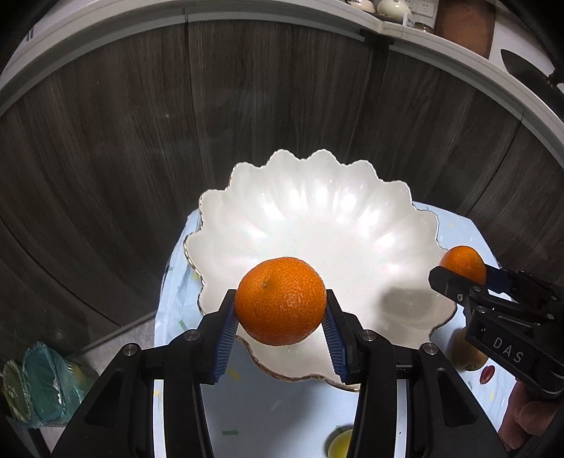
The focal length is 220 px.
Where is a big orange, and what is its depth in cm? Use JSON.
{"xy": [281, 298], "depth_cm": 8.9}
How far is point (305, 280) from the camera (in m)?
0.096
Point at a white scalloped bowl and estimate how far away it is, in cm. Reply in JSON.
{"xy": [324, 212], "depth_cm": 29.1}
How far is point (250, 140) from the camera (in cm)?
37.9
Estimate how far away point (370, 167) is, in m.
0.274
